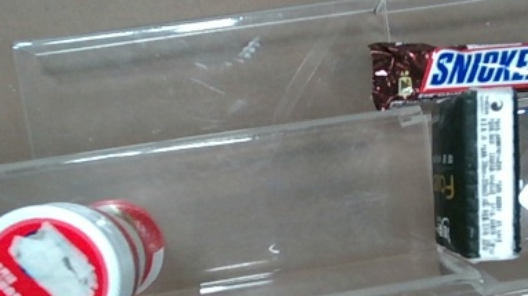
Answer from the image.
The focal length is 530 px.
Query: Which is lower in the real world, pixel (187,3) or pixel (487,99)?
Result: Pixel (187,3)
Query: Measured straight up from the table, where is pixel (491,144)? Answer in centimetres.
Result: 14.2cm
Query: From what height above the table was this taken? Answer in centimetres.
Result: 36.4cm
